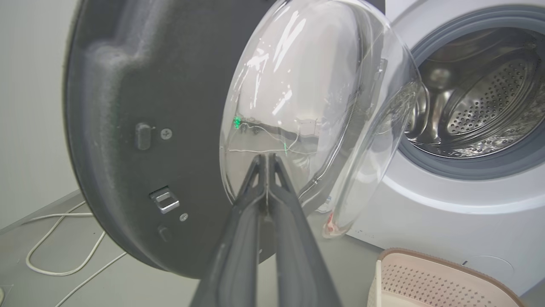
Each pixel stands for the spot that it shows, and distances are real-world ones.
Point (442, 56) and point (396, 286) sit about seventy centimetres from each other.
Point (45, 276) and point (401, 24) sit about one hundred nine centimetres from each other.
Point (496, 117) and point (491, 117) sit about two centimetres from each other.
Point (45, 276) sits fifty-five centimetres from the camera.
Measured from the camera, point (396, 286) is fifty-three centimetres away.
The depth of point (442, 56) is sixty-five centimetres.
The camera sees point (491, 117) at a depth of sixty-seven centimetres.
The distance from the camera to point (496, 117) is sixty-five centimetres.
